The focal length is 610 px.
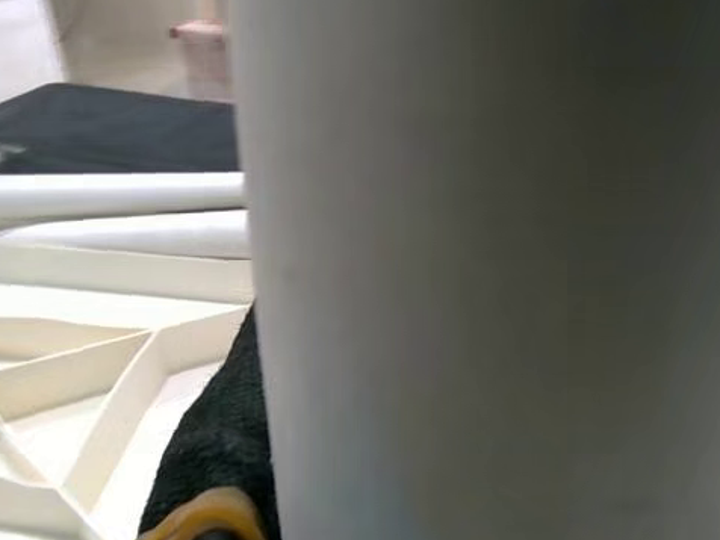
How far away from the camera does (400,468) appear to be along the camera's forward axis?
0.194ft

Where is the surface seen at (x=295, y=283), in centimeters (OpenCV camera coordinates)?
(-0.6, 0.1, 5.6)

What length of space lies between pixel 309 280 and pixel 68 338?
259mm

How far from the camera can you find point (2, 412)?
24.7 cm

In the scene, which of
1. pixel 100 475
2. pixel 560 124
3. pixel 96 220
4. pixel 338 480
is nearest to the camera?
pixel 560 124

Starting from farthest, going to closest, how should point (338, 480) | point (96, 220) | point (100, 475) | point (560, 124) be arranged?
1. point (96, 220)
2. point (100, 475)
3. point (338, 480)
4. point (560, 124)

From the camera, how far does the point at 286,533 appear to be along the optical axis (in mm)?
68

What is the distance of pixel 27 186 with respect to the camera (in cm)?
33.1

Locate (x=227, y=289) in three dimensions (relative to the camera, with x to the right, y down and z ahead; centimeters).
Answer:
(-6.8, 1.0, 31.3)

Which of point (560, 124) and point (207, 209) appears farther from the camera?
point (207, 209)

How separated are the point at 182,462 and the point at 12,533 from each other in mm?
186

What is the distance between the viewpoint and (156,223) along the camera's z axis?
0.327 meters

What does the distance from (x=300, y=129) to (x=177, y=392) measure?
239 mm

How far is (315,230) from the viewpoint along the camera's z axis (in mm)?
52

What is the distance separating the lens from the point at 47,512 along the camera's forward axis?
0.212 meters

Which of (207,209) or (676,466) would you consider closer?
(676,466)

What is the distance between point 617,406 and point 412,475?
0.067ft

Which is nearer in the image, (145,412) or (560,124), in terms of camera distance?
(560,124)

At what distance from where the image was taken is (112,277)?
32.0 cm

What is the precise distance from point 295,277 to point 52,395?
24.2cm

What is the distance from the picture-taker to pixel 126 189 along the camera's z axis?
327mm

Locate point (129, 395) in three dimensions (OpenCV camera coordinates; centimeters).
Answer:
(-9.5, 5.1, 25.2)

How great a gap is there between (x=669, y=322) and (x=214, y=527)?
48 millimetres
